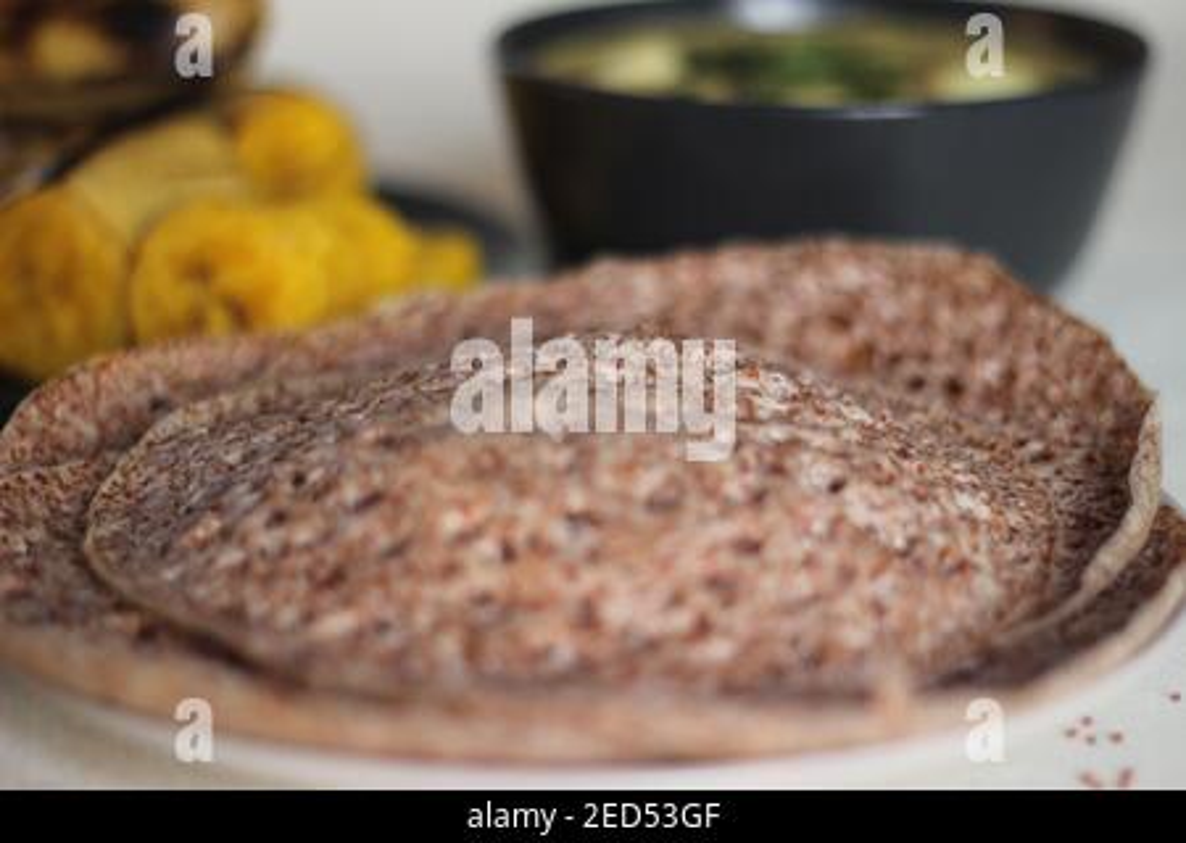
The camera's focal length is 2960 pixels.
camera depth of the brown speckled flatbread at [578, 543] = 50.6 cm.
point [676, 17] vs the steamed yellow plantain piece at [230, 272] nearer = The steamed yellow plantain piece at [230, 272].
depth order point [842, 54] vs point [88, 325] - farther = Point [842, 54].
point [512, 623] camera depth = 49.8 cm.
